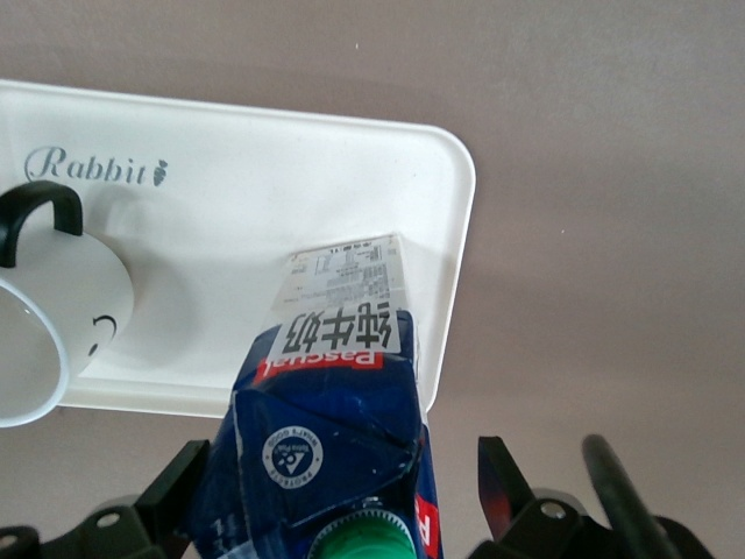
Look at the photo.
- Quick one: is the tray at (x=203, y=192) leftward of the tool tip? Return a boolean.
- true
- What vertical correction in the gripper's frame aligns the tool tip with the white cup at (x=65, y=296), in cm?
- Go 4.3 cm up.
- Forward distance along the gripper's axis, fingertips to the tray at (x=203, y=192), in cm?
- About 13.0 cm along the axis.
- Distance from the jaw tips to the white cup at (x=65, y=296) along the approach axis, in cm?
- 7.8 cm or so.
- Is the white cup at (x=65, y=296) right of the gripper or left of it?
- I'm going with left.
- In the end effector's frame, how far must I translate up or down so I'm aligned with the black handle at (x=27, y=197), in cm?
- Move 9.4 cm up.
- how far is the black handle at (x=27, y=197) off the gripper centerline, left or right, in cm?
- My estimate is 16.4 cm left.
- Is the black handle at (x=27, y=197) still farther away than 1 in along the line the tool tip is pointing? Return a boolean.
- true
